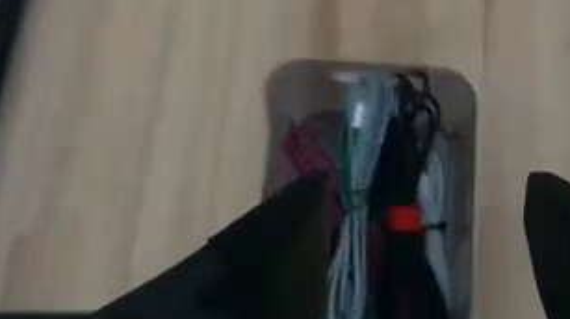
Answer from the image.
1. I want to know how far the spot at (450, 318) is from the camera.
398 millimetres
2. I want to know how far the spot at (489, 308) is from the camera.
418 millimetres
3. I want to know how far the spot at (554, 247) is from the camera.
89 millimetres
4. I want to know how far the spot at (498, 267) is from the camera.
423 millimetres
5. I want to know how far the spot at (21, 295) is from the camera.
486 millimetres
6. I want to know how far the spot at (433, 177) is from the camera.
409 millimetres
